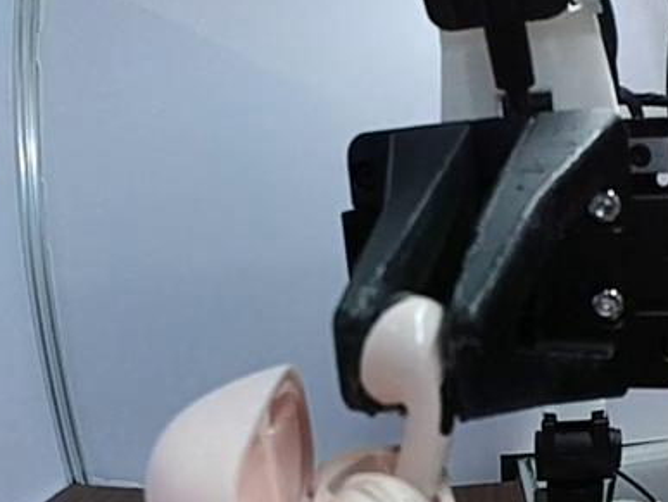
If I'm looking through this camera, how far away is the spot at (663, 485)? (Unit: centimetres) Answer in a sentence.

It's roughly 59.1 cm from the lens.

If I'm looking through this camera, how far away is the spot at (59, 62)? (Unit: centimetres) Answer in a sentence.

It's roughly 88.2 cm from the lens.

If I'm looking through this camera, how far away is the spot at (644, 409)? (Unit: centimetres) Answer in a sentence.

It's roughly 71.7 cm from the lens.

